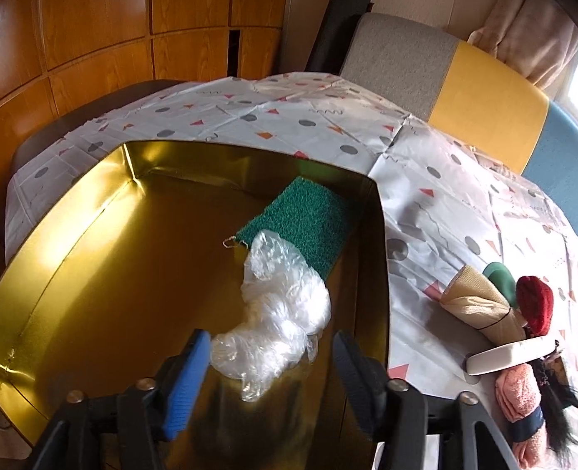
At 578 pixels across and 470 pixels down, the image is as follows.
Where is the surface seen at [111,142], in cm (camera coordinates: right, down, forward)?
(-29.1, -16.7, 33.5)

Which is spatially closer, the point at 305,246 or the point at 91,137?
the point at 305,246

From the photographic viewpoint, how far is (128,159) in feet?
0.806

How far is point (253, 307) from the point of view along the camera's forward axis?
13.2 cm

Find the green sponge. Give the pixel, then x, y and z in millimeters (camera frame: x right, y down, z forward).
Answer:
(306,221), at (14, -10, 200)

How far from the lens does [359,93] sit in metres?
0.617

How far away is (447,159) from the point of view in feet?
1.455

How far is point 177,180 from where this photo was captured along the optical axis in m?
0.265

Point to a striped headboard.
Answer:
(481, 79)

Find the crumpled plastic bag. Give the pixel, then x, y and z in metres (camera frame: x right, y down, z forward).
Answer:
(273,309), at (-0.008, 0.038, 0.128)

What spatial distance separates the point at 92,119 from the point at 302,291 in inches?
24.31

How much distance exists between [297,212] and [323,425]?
0.158 m

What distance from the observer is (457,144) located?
0.639 metres

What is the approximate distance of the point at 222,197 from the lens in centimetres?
25.3

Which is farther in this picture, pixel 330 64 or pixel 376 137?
pixel 330 64

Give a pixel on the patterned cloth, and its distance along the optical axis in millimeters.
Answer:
(440,209), 313 millimeters

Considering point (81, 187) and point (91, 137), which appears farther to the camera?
point (91, 137)

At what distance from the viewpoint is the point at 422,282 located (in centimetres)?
21.8

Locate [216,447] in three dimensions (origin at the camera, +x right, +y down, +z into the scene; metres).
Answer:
(-0.042, 0.125, 0.109)

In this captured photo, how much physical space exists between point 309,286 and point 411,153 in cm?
40.2

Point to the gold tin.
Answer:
(64,242)

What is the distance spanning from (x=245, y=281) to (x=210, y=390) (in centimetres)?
7.5
